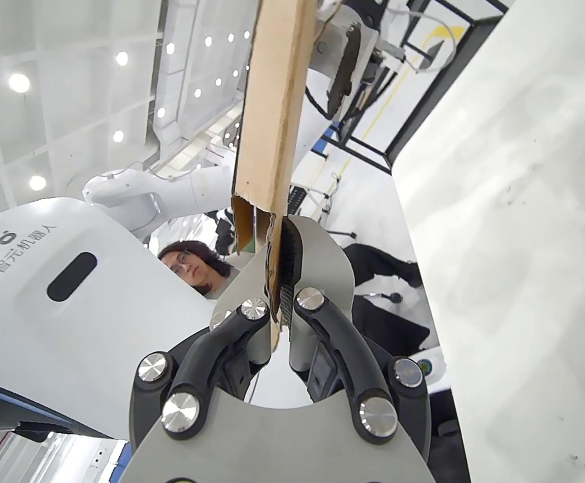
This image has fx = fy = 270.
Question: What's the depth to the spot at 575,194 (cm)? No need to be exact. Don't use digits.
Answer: Twenty-three centimetres

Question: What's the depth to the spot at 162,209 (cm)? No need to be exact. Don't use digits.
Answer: Fifty-three centimetres

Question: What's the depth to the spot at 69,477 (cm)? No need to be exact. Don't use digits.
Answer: Three hundred sixty-one centimetres

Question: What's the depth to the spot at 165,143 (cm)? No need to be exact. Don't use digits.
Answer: Four hundred sixty-eight centimetres

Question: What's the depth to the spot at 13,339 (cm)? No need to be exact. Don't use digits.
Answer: Twenty-four centimetres

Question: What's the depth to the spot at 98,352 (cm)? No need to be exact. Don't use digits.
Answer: Twenty-nine centimetres

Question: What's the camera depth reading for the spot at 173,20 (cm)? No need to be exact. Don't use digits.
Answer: Three hundred fifty-six centimetres

